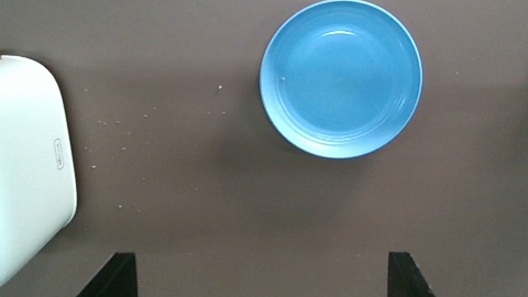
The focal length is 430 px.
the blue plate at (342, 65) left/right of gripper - right
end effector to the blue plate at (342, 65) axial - 37.5 centimeters
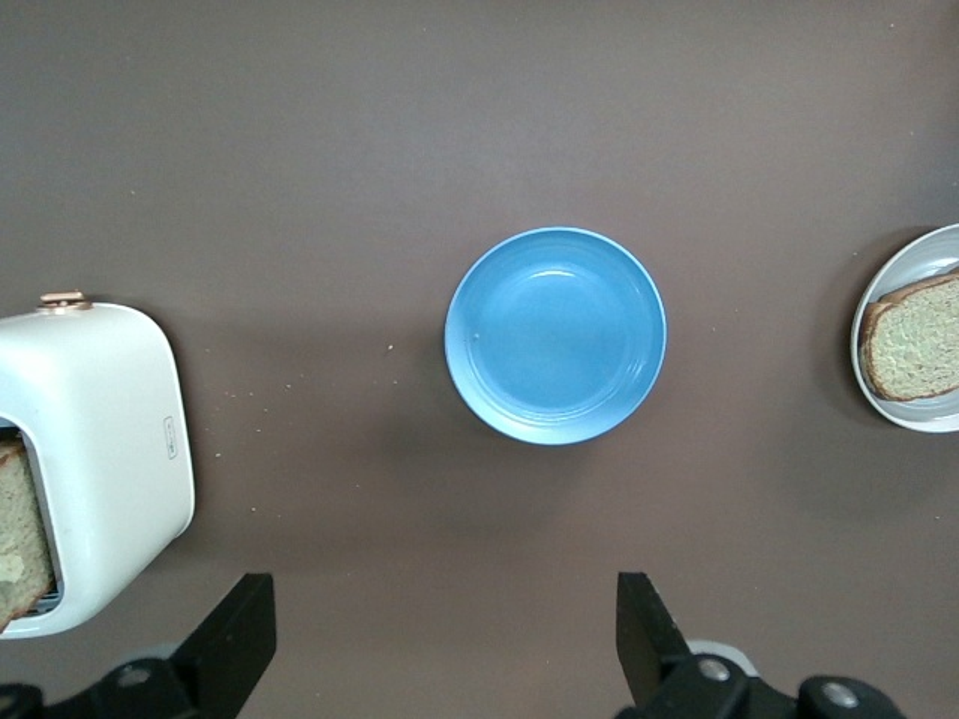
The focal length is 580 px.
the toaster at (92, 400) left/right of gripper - left
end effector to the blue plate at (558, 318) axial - 37.4 centimeters
